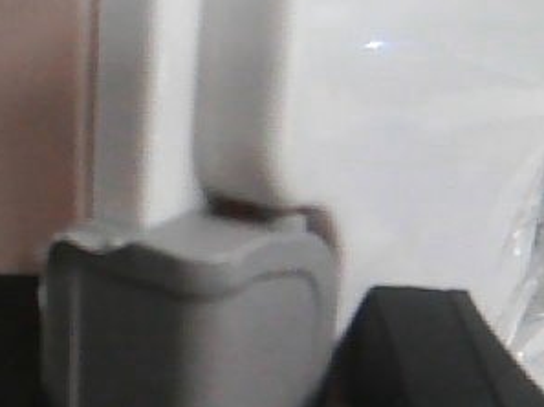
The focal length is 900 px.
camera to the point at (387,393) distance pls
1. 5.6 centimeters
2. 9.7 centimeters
2
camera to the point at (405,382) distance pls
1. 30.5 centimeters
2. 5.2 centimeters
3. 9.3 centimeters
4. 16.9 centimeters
3
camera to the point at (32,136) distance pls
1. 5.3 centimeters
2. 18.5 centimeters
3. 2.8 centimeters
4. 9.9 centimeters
4
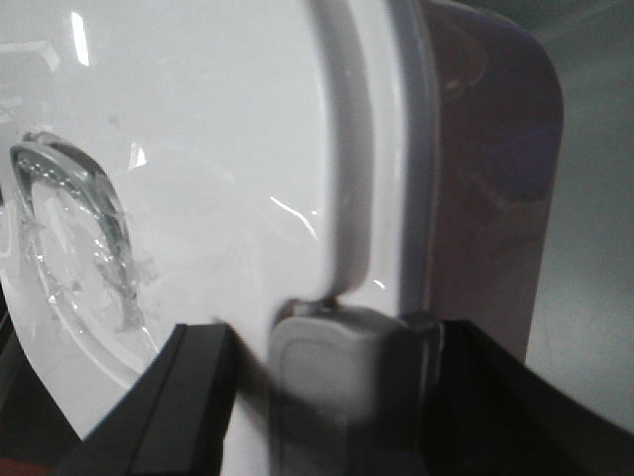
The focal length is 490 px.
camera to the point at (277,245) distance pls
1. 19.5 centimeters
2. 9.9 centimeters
2
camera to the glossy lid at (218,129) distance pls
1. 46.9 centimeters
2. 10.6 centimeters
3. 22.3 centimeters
2
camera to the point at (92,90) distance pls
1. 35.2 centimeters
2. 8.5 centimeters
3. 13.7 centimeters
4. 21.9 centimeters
3
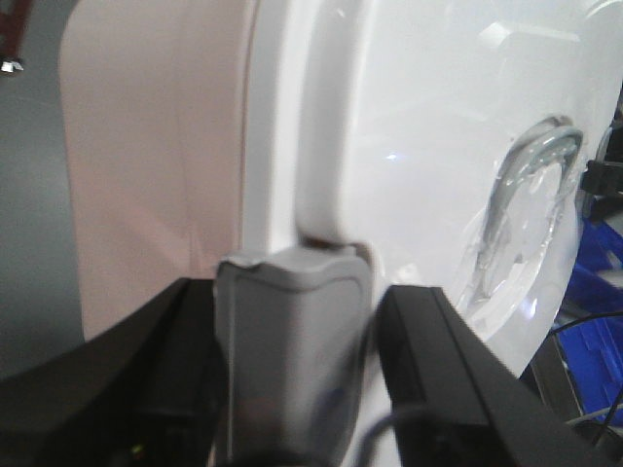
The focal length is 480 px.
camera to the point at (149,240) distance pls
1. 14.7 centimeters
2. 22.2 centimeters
1
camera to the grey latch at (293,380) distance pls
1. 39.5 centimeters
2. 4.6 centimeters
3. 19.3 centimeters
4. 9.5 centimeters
4
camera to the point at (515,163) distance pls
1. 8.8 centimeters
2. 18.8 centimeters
2
